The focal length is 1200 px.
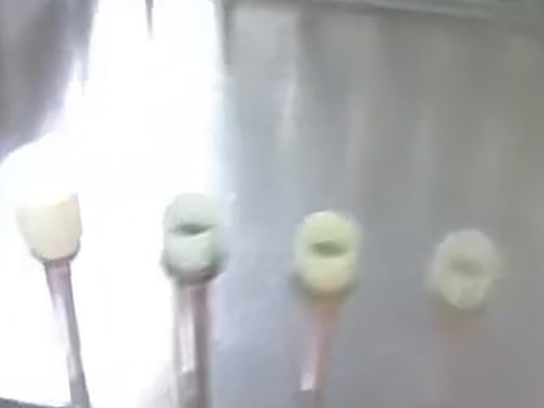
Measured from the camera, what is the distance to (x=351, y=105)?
871 millimetres

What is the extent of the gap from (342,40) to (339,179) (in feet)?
0.333

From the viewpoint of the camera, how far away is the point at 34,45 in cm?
83.1

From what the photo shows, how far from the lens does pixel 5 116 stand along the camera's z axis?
0.913 m

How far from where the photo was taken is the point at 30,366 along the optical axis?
122.5cm

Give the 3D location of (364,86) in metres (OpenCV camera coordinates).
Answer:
(0.067, -0.085, 0.868)

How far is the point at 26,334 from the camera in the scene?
1231 mm

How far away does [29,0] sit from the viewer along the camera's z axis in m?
0.783

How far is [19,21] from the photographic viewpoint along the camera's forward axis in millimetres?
792

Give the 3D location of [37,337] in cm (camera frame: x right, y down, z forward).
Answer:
(-23.7, 13.5, 122.9)

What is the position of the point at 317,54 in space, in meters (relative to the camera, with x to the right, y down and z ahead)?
(0.032, -0.106, 0.853)

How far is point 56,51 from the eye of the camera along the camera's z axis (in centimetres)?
84.6

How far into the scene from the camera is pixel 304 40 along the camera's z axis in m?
0.842
